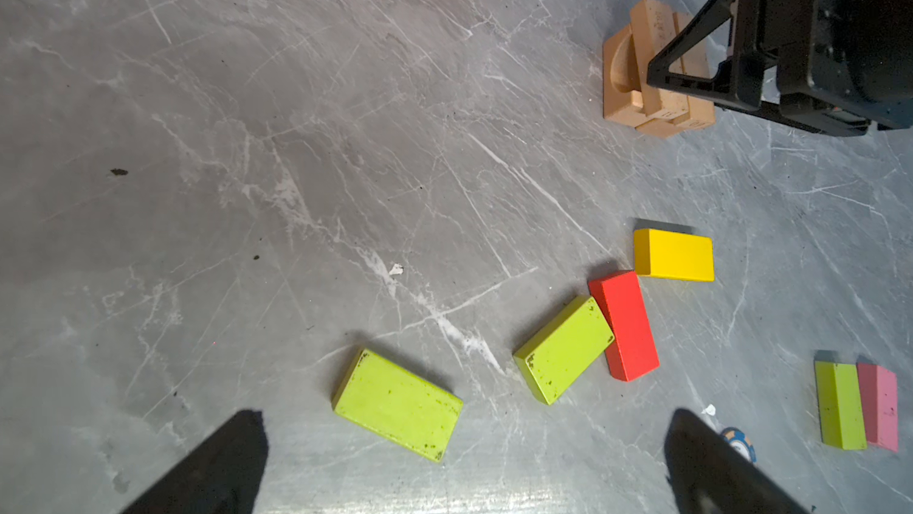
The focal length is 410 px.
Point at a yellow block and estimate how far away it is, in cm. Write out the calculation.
Position in the image: (676, 256)
Edges: (672, 278), (676, 233)
Size in the image = √((676 - 672)² + (278 - 233)²) = 45 px
Physical size ≈ 3.0 cm
Distance = focal length × physical size / size in the image = 410 × 3.0 / 45 = 27.3 cm
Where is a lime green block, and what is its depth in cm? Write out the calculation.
Position in the image: (384, 398)
Edges: (345, 378), (452, 432)
Size in the image = √((452 - 345)² + (432 - 378)²) = 120 px
Physical size ≈ 6.1 cm
Distance = focal length × physical size / size in the image = 410 × 6.1 / 120 = 20.8 cm
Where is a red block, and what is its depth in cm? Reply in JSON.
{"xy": [631, 354], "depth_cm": 26.0}
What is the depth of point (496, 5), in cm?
28.6
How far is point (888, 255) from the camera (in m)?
0.413
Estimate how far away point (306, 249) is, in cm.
21.5
